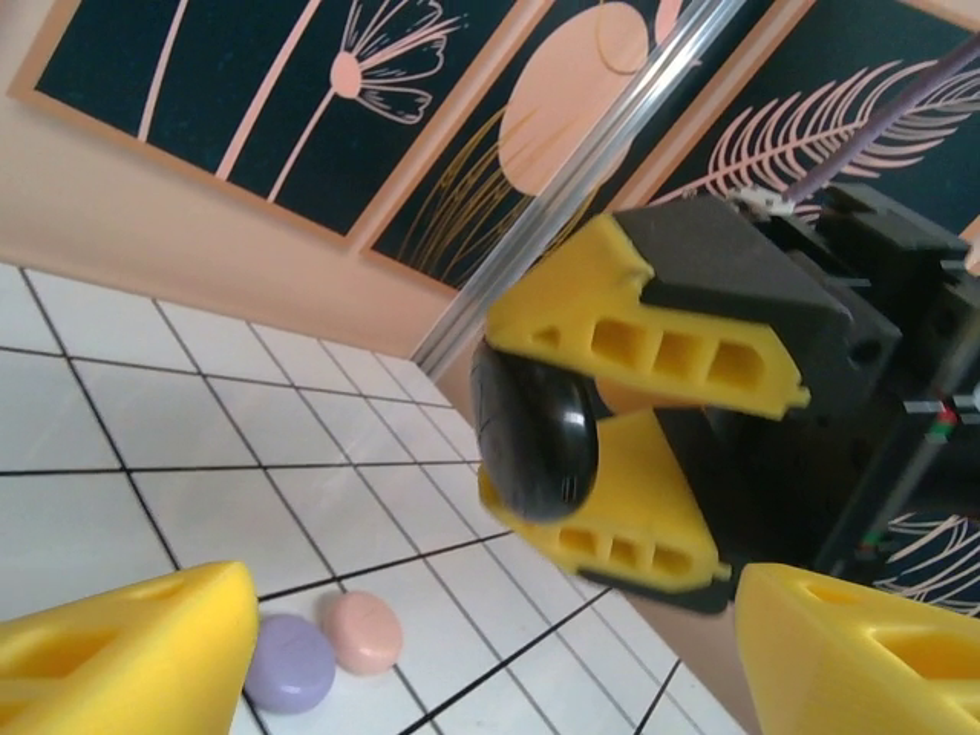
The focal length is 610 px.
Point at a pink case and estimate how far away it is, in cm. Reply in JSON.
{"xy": [363, 630], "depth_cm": 34.0}
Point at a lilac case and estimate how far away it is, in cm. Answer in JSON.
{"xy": [291, 662], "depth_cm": 29.1}
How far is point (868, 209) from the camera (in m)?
0.143
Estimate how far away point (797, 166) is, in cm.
73.3
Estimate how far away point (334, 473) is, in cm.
48.7
